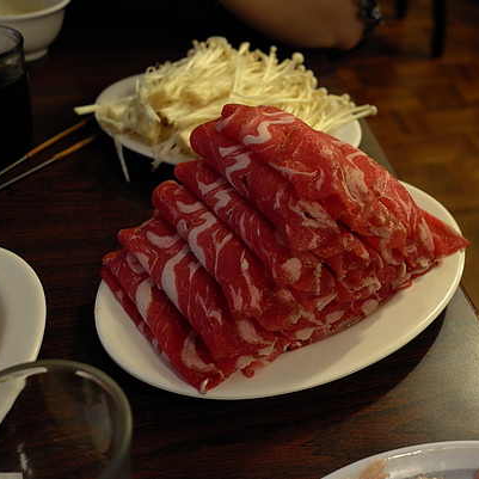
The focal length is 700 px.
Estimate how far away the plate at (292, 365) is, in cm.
49.2
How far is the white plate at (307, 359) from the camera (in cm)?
49.2
